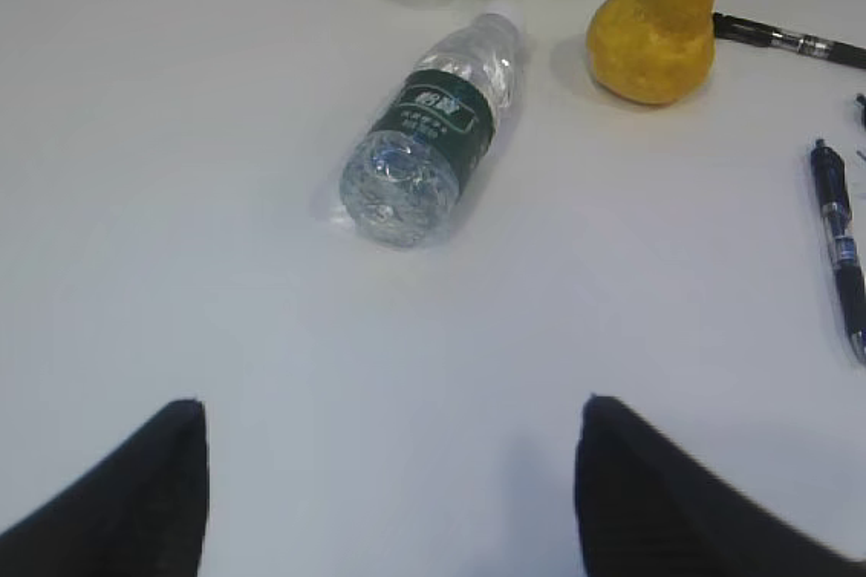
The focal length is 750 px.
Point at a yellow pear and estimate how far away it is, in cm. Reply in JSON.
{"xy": [649, 34], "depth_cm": 43.4}
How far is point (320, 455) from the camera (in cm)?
35.0
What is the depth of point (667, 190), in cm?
43.1
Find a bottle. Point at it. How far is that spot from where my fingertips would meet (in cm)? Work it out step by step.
Where the fingertips would meet: at (391, 451), depth ≈ 12.0 cm
Bottle: at (409, 172), depth ≈ 38.3 cm
Forward = object depth - fingertip depth = 38.3 - 12.0 = 26.3 cm
Right of the fingertips ≈ 1.4 cm
Down from the fingertips ≈ -7.3 cm
Distance = √(forward² + right² + down²) = √(26.3² + 1.4² + (-7.3)²) = 27.3 cm
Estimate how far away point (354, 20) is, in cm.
54.3
